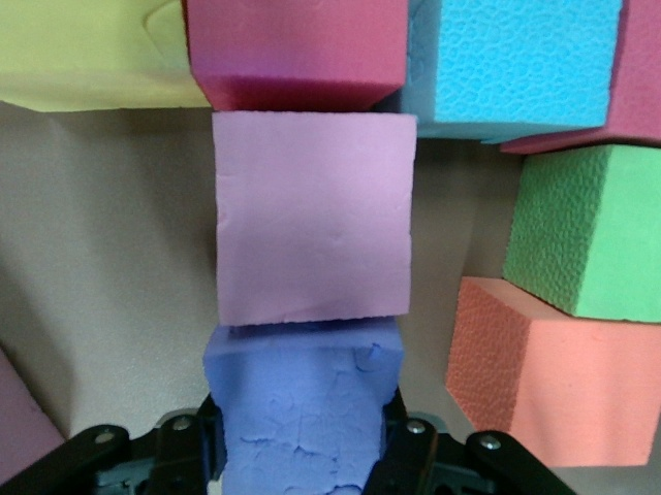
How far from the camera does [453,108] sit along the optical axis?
116 millimetres

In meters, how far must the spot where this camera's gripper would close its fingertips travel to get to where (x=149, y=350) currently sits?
0.075

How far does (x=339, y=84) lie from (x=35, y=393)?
0.179m

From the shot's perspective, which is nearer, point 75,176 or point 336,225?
point 336,225

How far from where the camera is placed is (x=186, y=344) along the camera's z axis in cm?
17.8

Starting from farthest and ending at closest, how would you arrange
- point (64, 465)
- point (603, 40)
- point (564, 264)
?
point (564, 264) > point (603, 40) > point (64, 465)

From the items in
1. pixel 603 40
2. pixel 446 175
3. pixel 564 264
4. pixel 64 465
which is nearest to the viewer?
pixel 64 465

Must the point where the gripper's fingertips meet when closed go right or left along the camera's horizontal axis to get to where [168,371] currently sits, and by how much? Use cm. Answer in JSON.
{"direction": "left", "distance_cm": 6.4}

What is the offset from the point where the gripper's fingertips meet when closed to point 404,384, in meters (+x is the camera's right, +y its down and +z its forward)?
(0.046, 0.004, 0.037)

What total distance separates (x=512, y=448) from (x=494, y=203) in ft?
0.390

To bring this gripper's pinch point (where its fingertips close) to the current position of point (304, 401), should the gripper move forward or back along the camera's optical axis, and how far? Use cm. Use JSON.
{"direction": "back", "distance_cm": 4.2}

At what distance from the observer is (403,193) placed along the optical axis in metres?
0.120

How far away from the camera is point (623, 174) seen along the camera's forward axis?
0.432 ft

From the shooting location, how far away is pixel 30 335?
0.545 ft

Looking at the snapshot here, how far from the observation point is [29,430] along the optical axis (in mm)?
162

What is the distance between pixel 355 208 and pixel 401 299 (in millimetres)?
32

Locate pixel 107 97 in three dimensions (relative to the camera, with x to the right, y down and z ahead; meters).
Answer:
(-0.075, -0.051, 0.131)

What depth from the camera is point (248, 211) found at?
113 mm

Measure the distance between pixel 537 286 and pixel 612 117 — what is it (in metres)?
0.070

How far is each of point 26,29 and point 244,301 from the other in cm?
8.6

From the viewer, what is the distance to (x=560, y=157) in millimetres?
158

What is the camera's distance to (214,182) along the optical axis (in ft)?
0.548

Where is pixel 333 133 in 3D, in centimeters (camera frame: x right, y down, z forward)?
(0.0, -3.3, 11.3)

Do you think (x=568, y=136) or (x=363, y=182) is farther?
(x=568, y=136)

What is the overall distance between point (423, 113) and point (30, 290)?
167mm

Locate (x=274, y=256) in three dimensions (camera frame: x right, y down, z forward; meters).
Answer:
(-0.017, 0.001, 0.117)

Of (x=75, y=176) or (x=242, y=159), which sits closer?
(x=242, y=159)
